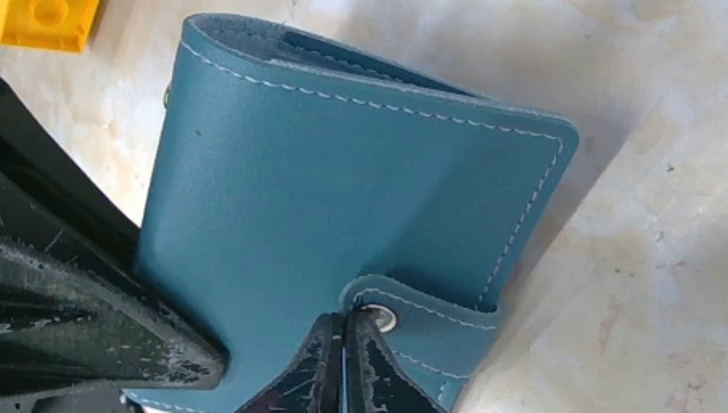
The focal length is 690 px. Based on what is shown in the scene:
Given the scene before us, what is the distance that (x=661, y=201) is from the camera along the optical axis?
13.6cm

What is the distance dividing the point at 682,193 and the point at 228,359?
0.104m

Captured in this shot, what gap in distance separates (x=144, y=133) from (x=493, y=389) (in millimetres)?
159

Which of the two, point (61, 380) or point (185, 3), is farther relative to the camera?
point (185, 3)

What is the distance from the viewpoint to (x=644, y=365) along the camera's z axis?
140 mm

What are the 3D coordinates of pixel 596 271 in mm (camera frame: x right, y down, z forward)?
(49, 14, 145)

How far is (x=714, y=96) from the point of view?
0.129m

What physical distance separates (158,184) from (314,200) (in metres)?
0.031

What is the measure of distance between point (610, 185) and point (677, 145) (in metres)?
0.015

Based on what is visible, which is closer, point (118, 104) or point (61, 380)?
point (61, 380)

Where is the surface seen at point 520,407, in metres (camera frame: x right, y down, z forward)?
(0.036, 0.047, 0.159)

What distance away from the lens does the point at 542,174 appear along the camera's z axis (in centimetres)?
13.2

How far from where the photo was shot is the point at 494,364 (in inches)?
6.40

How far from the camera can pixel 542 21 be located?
0.494ft

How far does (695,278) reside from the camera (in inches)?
5.22

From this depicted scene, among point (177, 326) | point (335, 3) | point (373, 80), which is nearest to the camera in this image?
point (373, 80)

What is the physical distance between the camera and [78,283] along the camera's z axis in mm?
138

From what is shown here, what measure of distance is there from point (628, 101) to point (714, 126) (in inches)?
0.68

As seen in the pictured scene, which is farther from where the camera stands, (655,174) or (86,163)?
(86,163)

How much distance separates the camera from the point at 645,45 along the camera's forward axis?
5.38 inches

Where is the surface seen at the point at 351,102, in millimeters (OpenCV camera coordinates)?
(-2, -18, 120)

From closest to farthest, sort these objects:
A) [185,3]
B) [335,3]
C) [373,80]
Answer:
[373,80], [335,3], [185,3]
